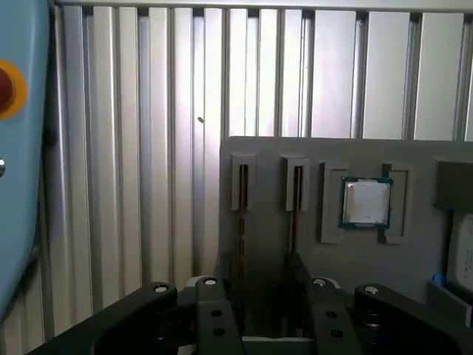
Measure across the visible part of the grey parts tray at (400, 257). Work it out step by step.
True size ≈ 17.1 cm
Opposite edges: (220, 214), (447, 222)
Size in pixels = √((447 - 220)² + (222 - 214)²) = 227 px
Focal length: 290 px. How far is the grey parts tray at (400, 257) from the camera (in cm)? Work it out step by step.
Depth = focal length · true size / size in pixels = 290 · 17.1 / 227 = 21.8 cm
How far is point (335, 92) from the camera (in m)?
0.216
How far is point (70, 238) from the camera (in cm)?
22.7
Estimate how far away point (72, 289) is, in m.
0.231
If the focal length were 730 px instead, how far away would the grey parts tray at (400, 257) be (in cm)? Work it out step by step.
Depth = focal length · true size / size in pixels = 730 · 17.1 / 227 = 55.0 cm
